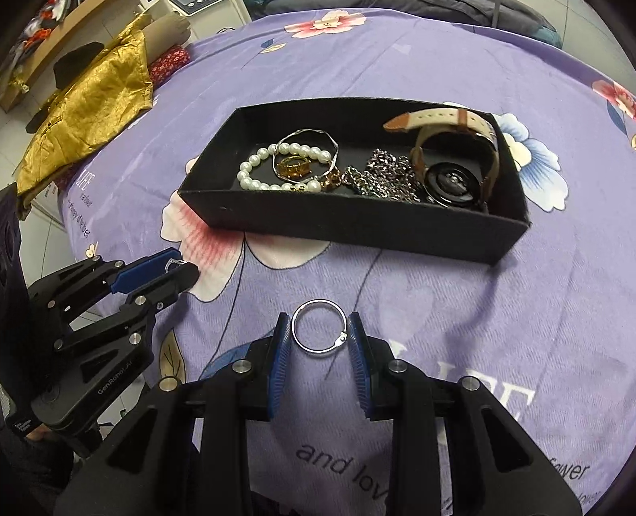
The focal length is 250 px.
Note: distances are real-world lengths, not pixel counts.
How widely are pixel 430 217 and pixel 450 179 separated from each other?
62 millimetres

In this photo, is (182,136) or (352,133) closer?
(352,133)

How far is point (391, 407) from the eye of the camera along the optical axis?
0.205 ft

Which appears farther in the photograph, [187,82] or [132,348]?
[187,82]

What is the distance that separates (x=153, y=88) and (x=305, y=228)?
616 millimetres

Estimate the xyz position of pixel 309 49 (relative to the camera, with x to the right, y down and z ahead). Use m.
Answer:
(-0.013, -0.331, 0.288)

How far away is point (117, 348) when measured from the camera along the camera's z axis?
0.085 m

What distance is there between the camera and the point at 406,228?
0.113 metres

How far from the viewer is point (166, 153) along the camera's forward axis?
0.794 feet

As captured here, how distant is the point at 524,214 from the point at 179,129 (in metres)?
0.364

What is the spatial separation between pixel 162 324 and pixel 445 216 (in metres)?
0.190

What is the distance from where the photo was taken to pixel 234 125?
0.172 m

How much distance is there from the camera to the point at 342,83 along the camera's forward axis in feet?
0.738

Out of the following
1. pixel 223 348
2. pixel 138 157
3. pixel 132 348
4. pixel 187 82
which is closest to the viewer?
pixel 132 348

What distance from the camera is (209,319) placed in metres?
0.147

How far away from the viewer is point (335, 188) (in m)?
0.164

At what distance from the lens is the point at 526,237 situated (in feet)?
0.367

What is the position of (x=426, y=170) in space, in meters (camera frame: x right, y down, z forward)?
(0.073, -0.058, 0.146)

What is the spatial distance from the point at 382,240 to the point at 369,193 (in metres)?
0.036

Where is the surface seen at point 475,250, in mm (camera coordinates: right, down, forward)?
(83, -4, 111)

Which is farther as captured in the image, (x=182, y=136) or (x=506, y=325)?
(x=182, y=136)

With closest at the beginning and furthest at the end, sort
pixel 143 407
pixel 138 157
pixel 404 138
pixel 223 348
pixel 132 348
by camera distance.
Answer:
pixel 143 407 < pixel 132 348 < pixel 223 348 < pixel 404 138 < pixel 138 157

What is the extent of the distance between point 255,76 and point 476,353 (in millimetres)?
396
